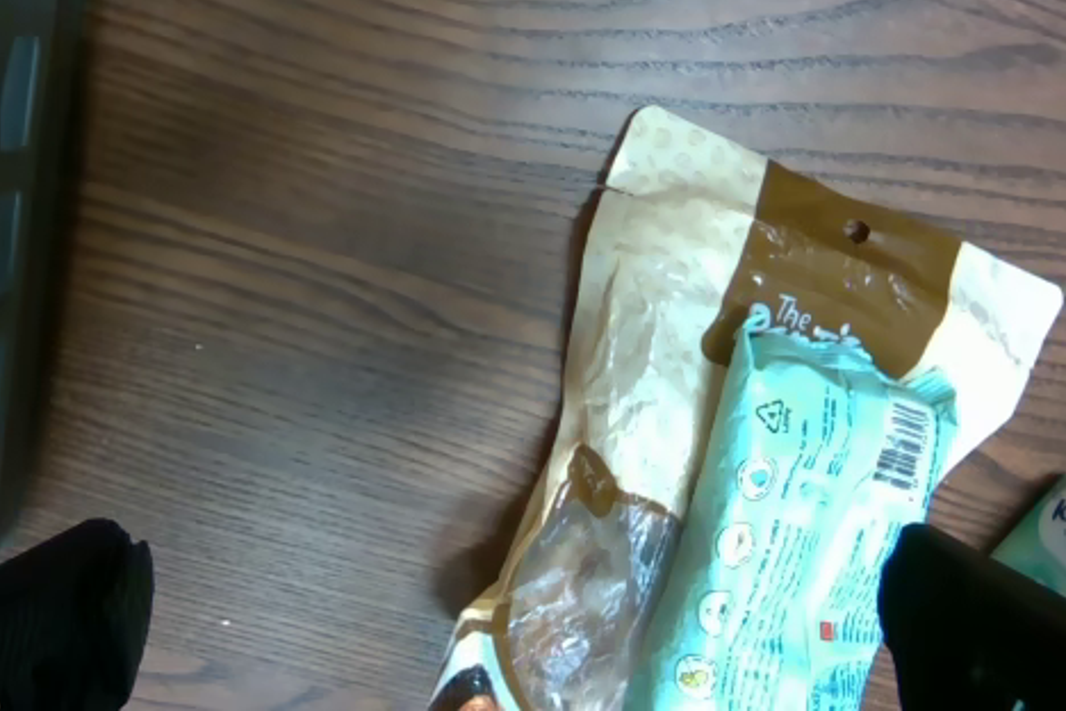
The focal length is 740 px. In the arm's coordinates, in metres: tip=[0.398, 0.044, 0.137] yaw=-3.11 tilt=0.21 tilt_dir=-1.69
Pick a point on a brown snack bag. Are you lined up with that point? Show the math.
Brown snack bag: at (732, 244)
Where the gripper would land: (474, 296)
Offset right in the image ~ 0.075 m
Offset up in the image ~ 0.020 m
Image right, in the arm's axes = (cos(yaw), sin(yaw)) = (cos(-3.11), sin(-3.11)) = (-1.000, -0.032)
Image up, in the arm's axes = (-sin(yaw), cos(yaw)) = (0.032, -1.000)
Move = offset right * image right + offset up * image up = 0.075 * (-1.000, -0.032) + 0.020 * (0.032, -1.000) = (-0.074, -0.022) m
Target = tip + move = (0.398, 0.044) + (-0.074, -0.022) = (0.324, 0.022) m
Distance to move = sqrt((-0.074)**2 + (-0.022)**2) = 0.077 m
Lined up (within 0.02 m)? 0.077 >= 0.02, so no
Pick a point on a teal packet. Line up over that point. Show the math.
Teal packet: at (834, 436)
Where the gripper would land: (474, 296)
Offset right in the image ~ 0.100 m
Offset up in the image ~ -0.030 m
Image right, in the arm's axes = (cos(yaw), sin(yaw)) = (cos(-3.11), sin(-3.11)) = (-1.000, -0.032)
Image up, in the arm's axes = (-sin(yaw), cos(yaw)) = (0.032, -1.000)
Move = offset right * image right + offset up * image up = 0.100 * (-1.000, -0.032) + (-0.030) * (0.032, -1.000) = (-0.101, 0.027) m
Target = tip + move = (0.398, 0.044) + (-0.101, 0.027) = (0.297, 0.071) m
Distance to move = sqrt((-0.101)**2 + 0.027**2) = 0.105 m
Lined up already (within 0.02 m)? 0.105 >= 0.02, so no
